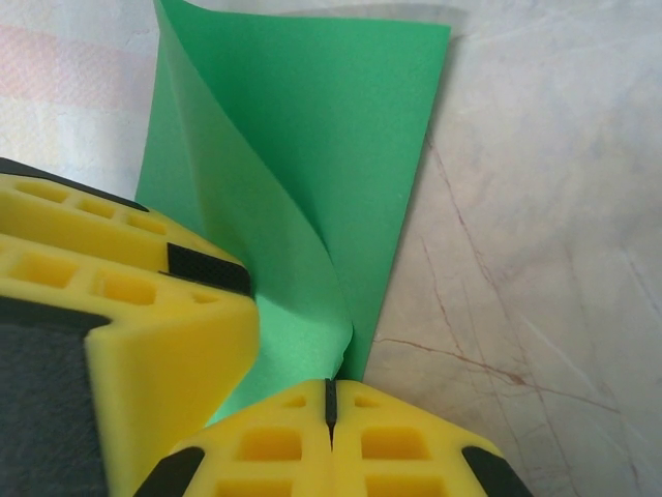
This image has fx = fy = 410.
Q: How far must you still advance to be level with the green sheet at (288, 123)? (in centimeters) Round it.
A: approx. 3 centimeters
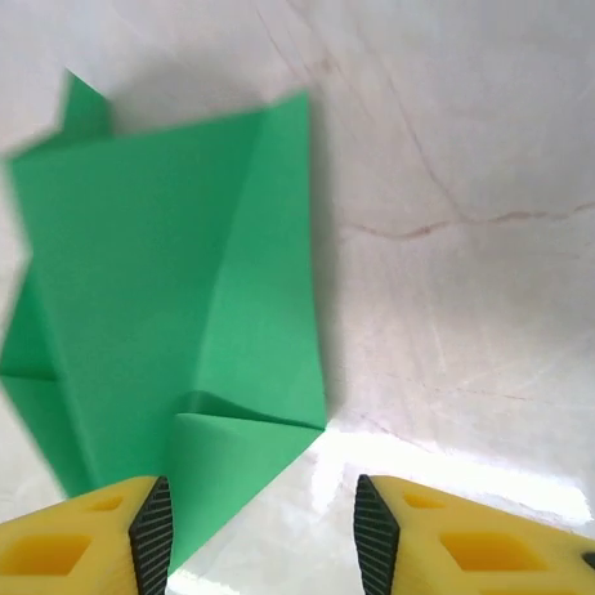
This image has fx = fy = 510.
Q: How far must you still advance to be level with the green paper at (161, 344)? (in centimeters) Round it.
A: approx. 7 centimeters
